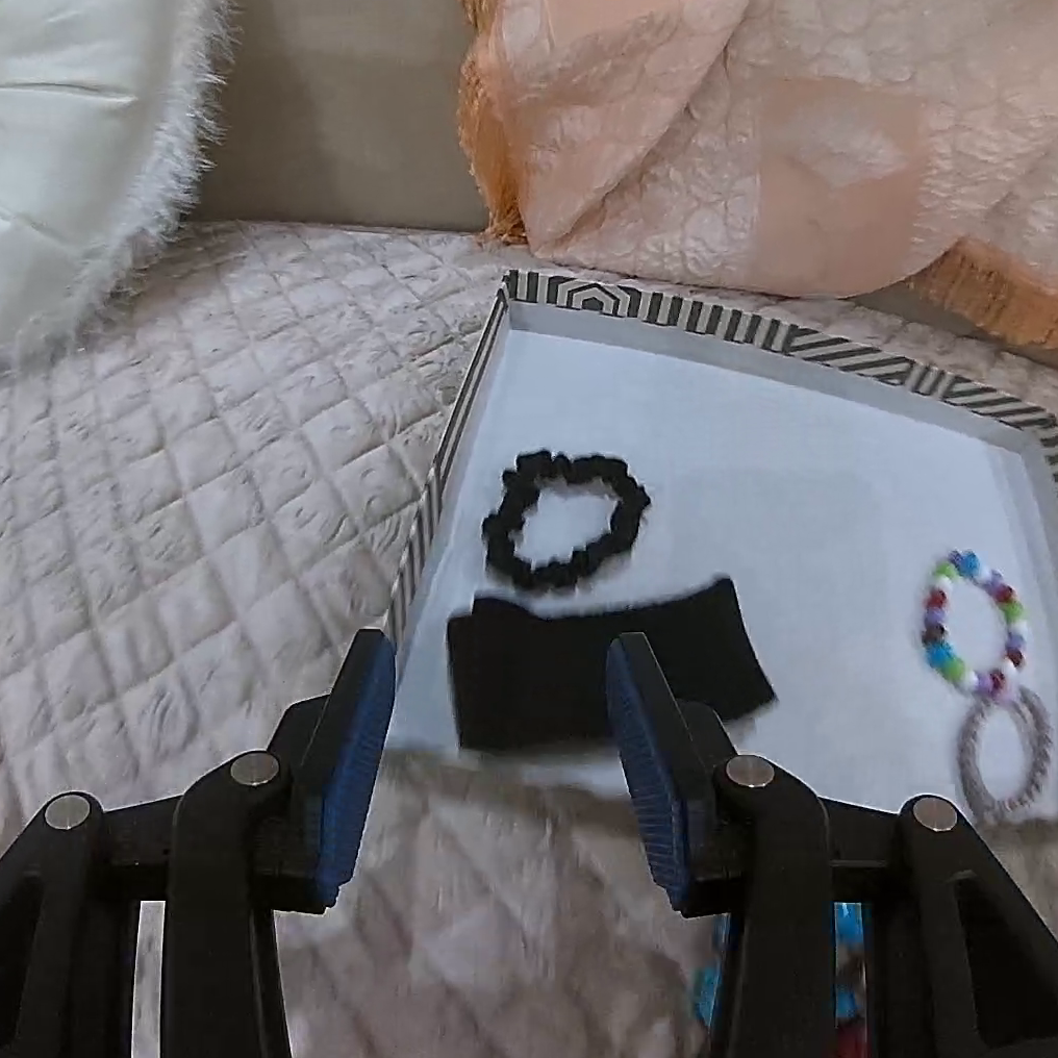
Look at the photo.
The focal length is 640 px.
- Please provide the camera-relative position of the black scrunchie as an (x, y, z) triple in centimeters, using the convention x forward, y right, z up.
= 26.1, 1.6, 1.3
